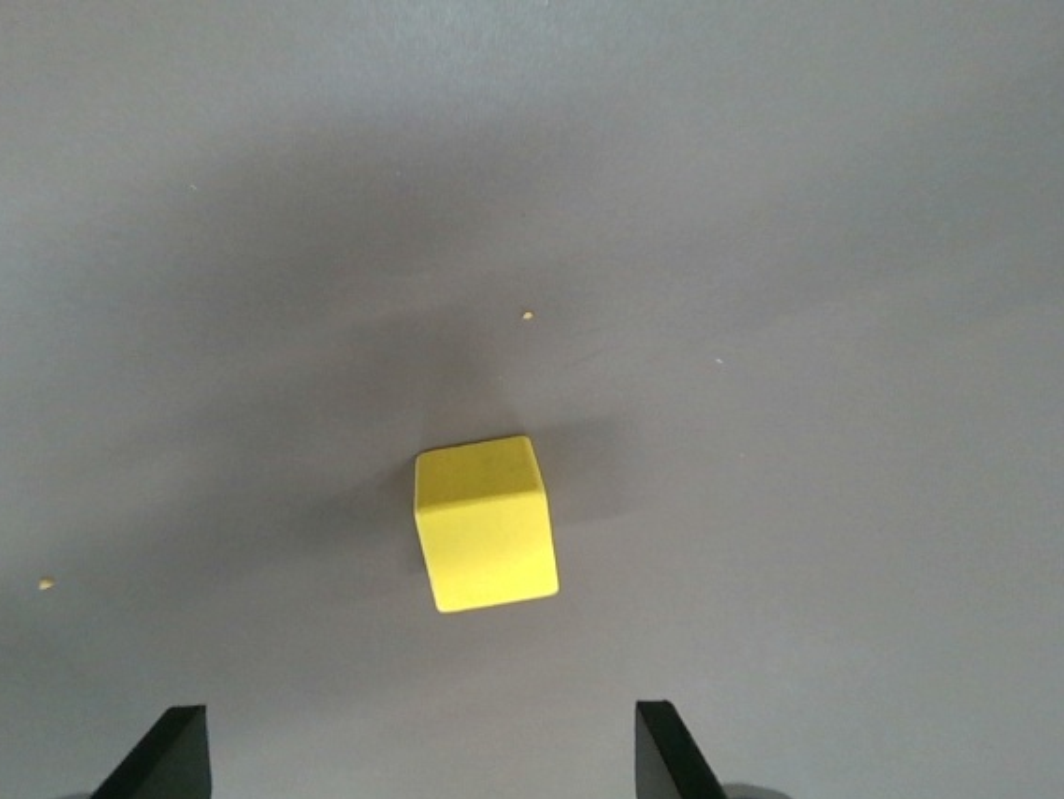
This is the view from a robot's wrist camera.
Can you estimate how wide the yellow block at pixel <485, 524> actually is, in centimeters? Roughly 4.9 cm
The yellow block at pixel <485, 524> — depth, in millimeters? Roughly 269 mm
